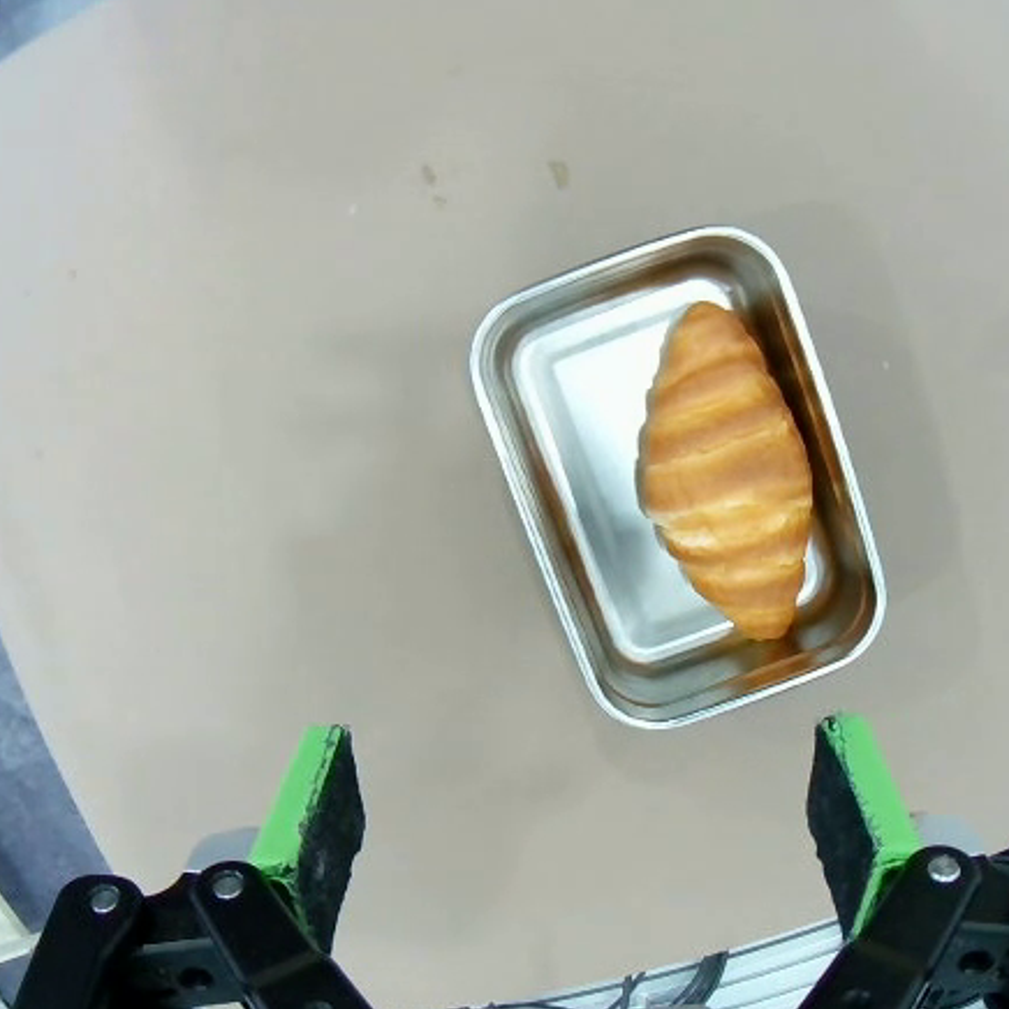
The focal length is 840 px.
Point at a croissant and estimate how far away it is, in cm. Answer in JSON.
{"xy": [725, 464], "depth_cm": 32.8}
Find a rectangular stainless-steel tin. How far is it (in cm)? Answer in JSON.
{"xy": [565, 355], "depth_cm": 36.4}
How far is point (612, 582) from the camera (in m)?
0.382
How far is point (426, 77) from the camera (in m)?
0.343
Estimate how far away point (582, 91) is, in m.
0.341
